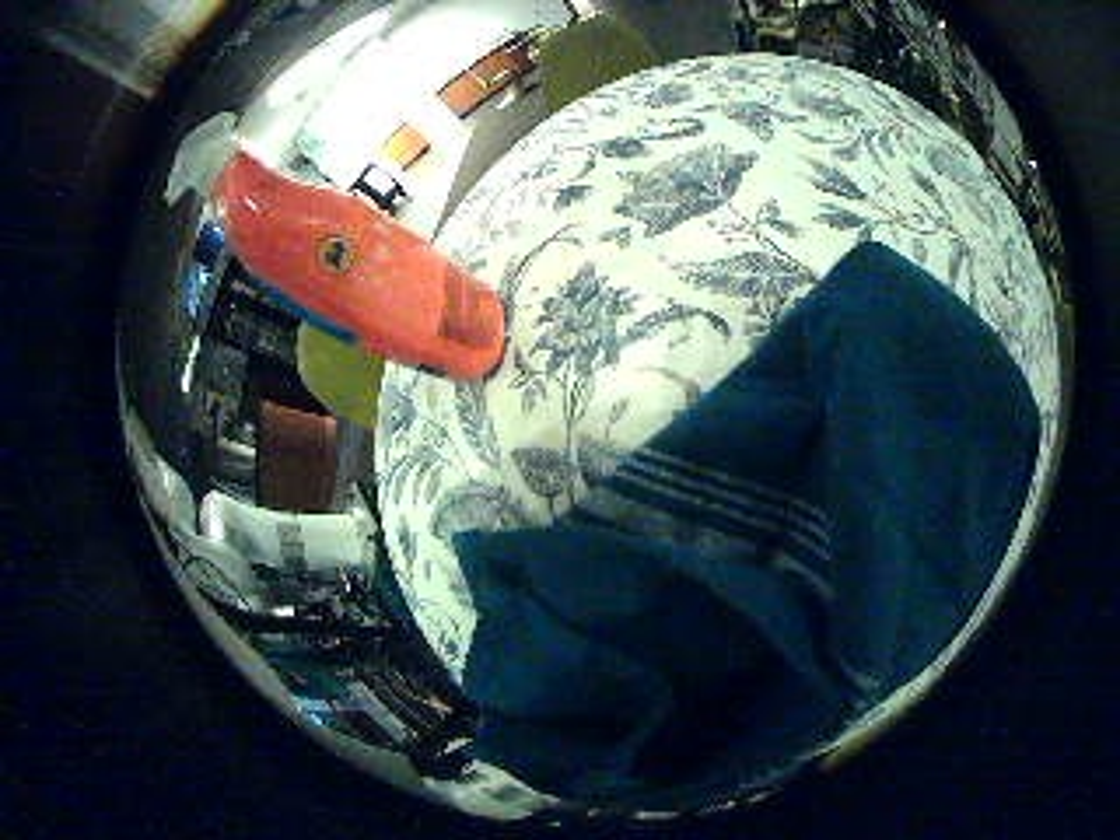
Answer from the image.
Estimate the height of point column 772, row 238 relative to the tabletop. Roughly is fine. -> 0 centimeters
